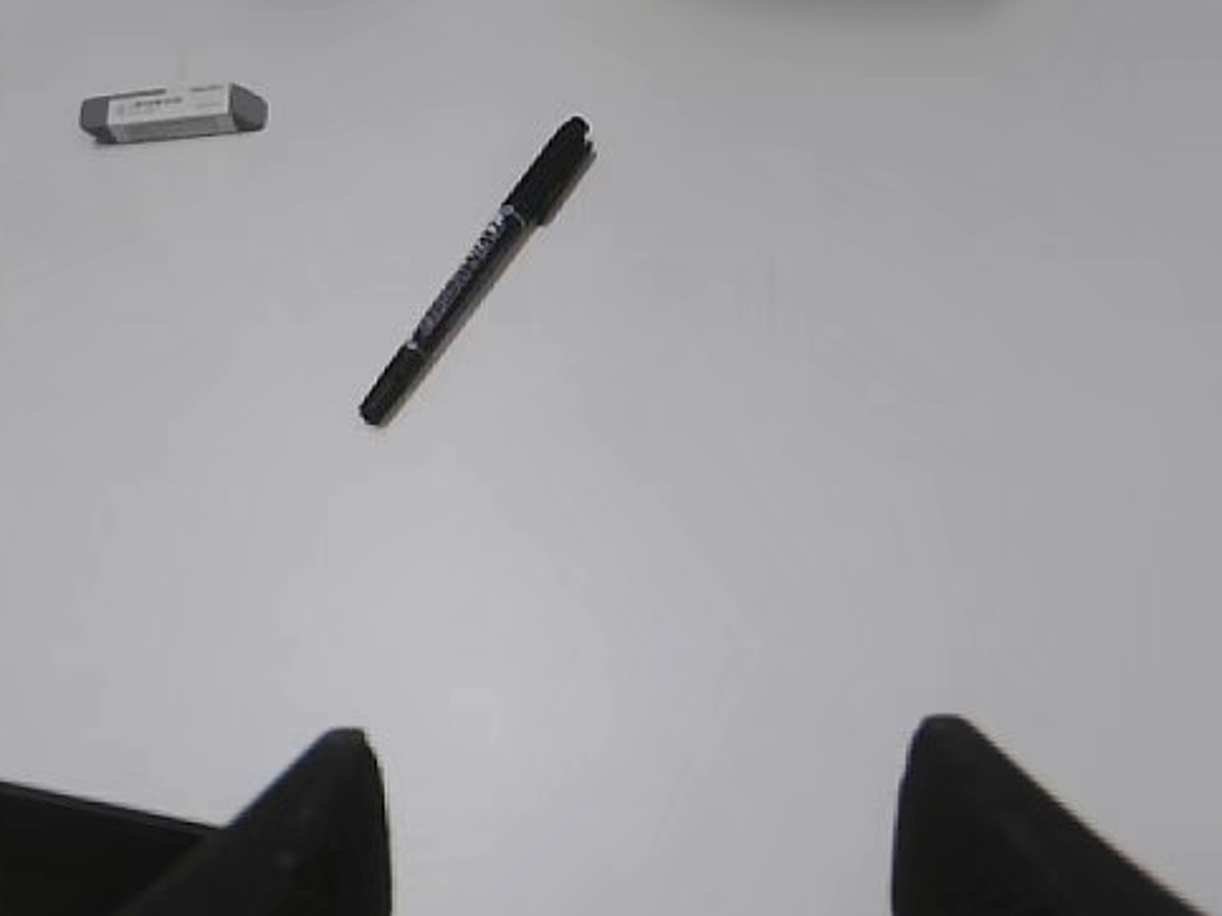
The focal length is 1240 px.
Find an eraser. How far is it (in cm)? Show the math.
Pixel: (183, 112)
Edges: (81, 121), (268, 104)
Size in pixels = √((268 − 81)² + (121 − 104)²) = 188 px
Actual size ≈ 6.5 cm
Depth = focal length × actual size ÷ size in pixels = 1240 × 6.5 ÷ 188 = 42.9 cm
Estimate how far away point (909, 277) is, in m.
0.41
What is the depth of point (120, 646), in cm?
36.0
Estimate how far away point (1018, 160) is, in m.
0.43
